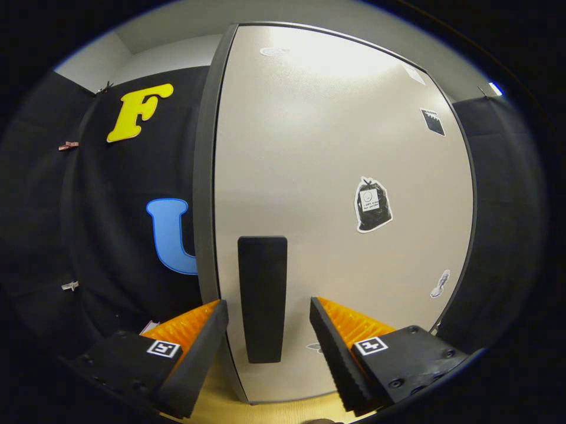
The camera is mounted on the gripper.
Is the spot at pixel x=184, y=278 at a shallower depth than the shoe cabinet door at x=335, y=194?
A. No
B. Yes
A.

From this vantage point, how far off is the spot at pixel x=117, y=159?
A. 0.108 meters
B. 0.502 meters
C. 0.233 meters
B.

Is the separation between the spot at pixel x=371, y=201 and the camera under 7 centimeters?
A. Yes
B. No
B.

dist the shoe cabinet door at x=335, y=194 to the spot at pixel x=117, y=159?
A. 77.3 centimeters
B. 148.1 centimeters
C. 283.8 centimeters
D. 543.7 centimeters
A.

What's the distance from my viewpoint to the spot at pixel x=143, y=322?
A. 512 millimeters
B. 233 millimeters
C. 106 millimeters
A.

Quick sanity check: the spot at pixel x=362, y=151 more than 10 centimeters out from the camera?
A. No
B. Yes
B.

